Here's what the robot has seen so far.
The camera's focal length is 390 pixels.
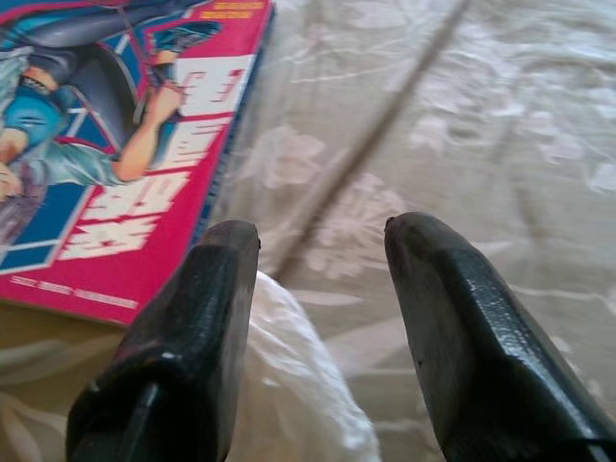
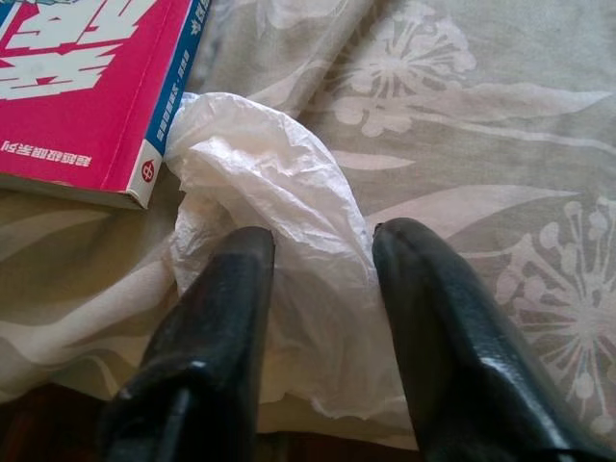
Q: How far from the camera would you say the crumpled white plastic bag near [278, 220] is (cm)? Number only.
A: 10.8
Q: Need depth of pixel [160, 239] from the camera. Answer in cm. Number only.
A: 12.0
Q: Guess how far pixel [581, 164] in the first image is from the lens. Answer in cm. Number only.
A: 24.4
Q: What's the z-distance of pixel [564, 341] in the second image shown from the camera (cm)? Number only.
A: 13.2
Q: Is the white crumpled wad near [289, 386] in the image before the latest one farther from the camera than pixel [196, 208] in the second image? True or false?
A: True.
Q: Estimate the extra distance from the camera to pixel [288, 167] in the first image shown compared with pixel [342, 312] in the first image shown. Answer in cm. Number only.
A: 3.0
